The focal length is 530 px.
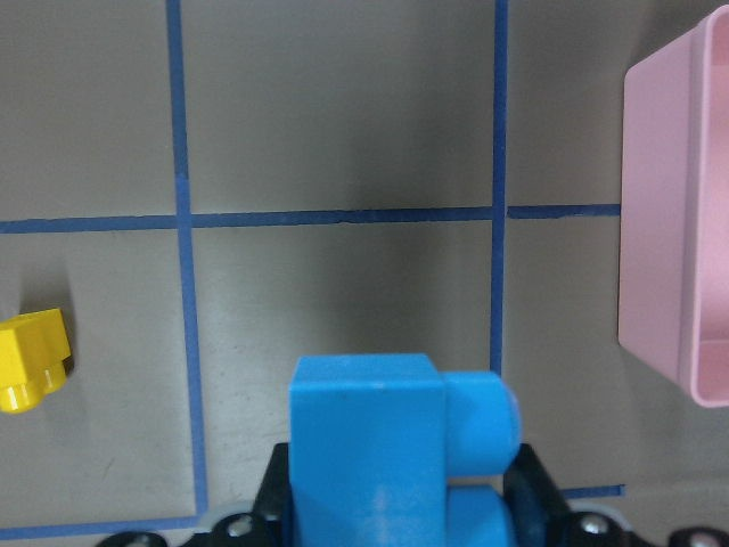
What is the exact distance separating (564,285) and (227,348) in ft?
0.890

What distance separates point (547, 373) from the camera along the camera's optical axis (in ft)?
1.422

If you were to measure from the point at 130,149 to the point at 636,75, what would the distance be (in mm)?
373

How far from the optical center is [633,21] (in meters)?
0.400

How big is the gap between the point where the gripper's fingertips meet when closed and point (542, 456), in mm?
327

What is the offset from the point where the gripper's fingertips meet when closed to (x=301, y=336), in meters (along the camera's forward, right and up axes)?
(0.252, -0.064, 0.010)

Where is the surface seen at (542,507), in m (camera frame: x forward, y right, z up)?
(0.118, 0.039, -0.052)

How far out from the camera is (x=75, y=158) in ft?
1.248

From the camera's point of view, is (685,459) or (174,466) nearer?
(174,466)

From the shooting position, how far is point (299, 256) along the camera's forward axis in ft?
1.323

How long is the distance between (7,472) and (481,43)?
48.8 centimetres

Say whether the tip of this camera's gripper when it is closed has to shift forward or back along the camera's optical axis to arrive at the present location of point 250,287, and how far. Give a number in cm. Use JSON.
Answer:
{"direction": "forward", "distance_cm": 24.3}

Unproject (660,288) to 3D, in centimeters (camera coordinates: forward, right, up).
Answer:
(36.8, 20.4, -0.9)

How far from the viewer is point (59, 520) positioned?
1.364 ft

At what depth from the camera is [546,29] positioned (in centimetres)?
39.5

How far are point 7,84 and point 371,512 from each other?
401 millimetres

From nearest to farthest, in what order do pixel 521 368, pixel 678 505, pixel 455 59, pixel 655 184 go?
pixel 655 184 → pixel 455 59 → pixel 521 368 → pixel 678 505

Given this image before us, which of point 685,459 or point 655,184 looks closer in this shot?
point 655,184

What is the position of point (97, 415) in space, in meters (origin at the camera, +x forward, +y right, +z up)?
(0.407, -0.208, -0.108)

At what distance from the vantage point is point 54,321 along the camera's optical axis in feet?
1.252

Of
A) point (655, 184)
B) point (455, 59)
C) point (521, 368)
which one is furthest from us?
point (521, 368)

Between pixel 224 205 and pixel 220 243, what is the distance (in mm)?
28

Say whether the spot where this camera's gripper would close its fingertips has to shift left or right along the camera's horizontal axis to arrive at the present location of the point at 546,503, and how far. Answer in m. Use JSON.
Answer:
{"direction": "right", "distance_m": 0.028}

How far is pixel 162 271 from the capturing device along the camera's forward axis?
39.6 centimetres

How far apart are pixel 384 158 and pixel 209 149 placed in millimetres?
129

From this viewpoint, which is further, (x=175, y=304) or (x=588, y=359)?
(x=588, y=359)

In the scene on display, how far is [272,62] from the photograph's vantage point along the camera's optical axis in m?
0.383
